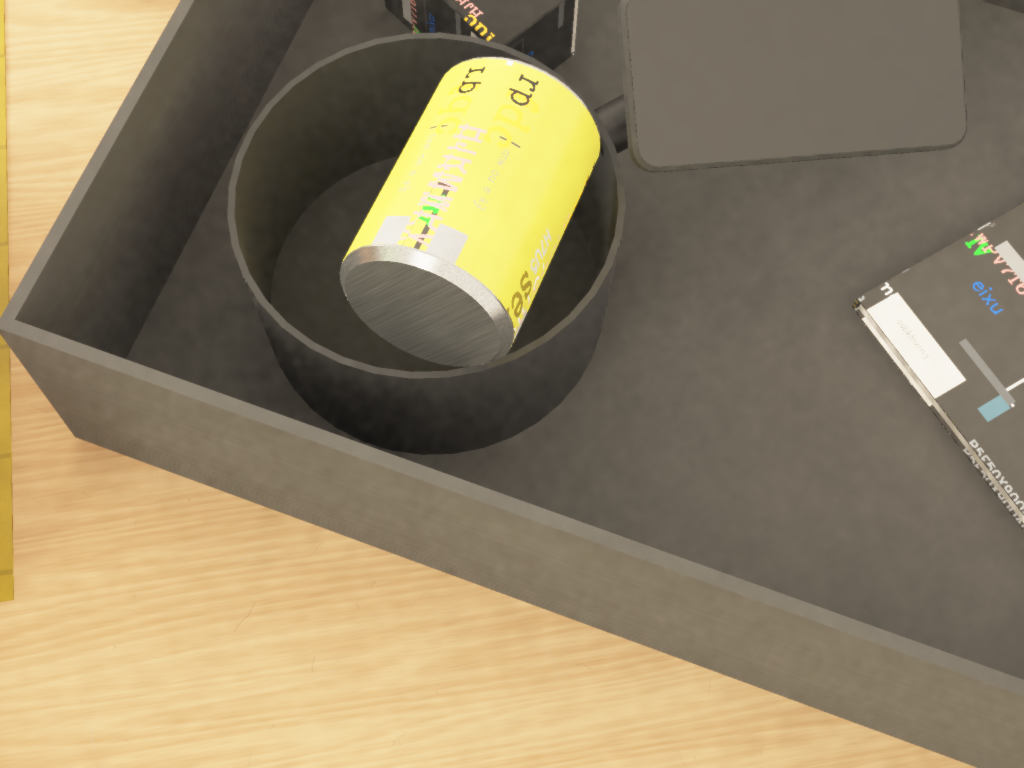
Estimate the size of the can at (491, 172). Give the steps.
True span ≈ 12.6 cm
Edges: (403, 350), (543, 70)
Apparent span = √((543 - 403)² + (350 - 70)²) = 313 px
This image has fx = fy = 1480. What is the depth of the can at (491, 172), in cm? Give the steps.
Depth = focal length × true span / apparent span = 1480 × 12.6 / 313 = 59.6 cm
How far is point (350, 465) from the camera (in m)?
0.57
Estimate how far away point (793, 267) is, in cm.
72.8
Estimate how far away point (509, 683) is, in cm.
64.9
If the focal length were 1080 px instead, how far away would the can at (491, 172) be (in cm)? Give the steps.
Depth = focal length × true span / apparent span = 1080 × 12.6 / 313 = 43.5 cm
